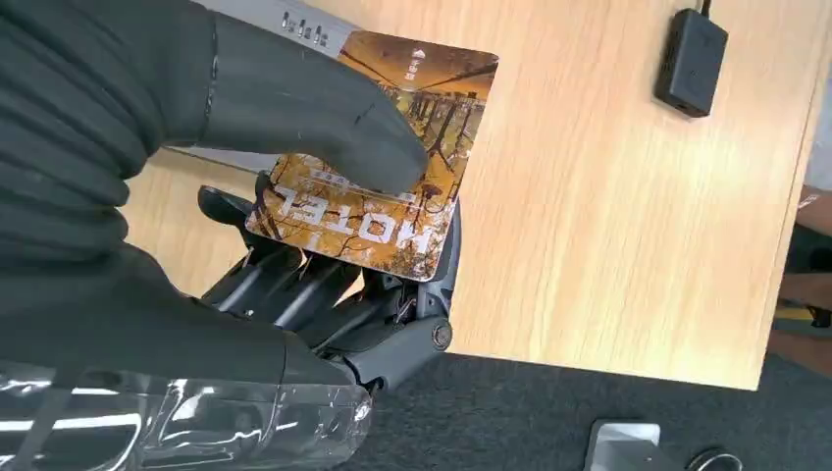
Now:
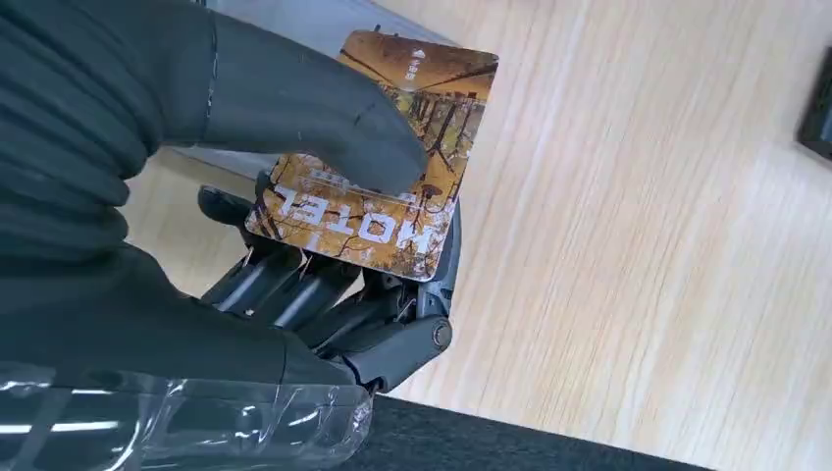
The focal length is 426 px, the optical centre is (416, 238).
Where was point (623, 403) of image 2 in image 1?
[534, 324]
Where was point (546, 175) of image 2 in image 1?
hidden
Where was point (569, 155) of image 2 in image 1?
hidden
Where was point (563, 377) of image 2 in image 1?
[482, 307]
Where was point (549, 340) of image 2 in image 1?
[467, 276]
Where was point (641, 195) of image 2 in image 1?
[531, 150]
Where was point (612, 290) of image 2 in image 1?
[516, 231]
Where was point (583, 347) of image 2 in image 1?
[496, 281]
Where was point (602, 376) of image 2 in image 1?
[515, 303]
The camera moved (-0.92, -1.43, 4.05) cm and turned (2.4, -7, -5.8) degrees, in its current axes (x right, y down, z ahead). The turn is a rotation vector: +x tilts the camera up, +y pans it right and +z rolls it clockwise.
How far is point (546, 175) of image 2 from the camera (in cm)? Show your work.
In image 1: hidden, so can't triangulate
Depth by eye ≈ 22.7 cm
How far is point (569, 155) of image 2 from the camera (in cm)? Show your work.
In image 1: hidden, so can't triangulate
Depth by eye ≈ 23.0 cm
